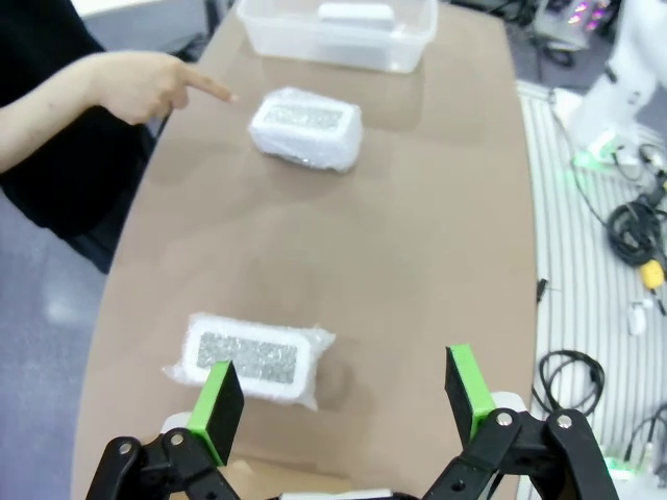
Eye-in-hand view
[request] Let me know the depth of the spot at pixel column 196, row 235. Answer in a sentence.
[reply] In camera coordinates, the spot at pixel column 196, row 235 has a depth of 495 mm.
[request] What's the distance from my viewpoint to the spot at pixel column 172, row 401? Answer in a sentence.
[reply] The depth of the spot at pixel column 172, row 401 is 422 mm.
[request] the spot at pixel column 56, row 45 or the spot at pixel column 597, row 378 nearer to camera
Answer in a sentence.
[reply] Comparing the spot at pixel column 56, row 45 and the spot at pixel column 597, row 378, the smaller distance from the camera belongs to the spot at pixel column 56, row 45.
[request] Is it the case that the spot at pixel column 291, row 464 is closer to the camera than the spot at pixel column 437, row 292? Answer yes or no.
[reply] Yes
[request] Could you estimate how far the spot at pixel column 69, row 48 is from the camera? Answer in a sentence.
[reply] Along the camera's viewing axis, the spot at pixel column 69, row 48 is 397 mm out.
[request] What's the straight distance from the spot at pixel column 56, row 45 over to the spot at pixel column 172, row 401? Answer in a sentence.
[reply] The 3D distance between the spot at pixel column 56, row 45 and the spot at pixel column 172, row 401 comes to 523 mm.
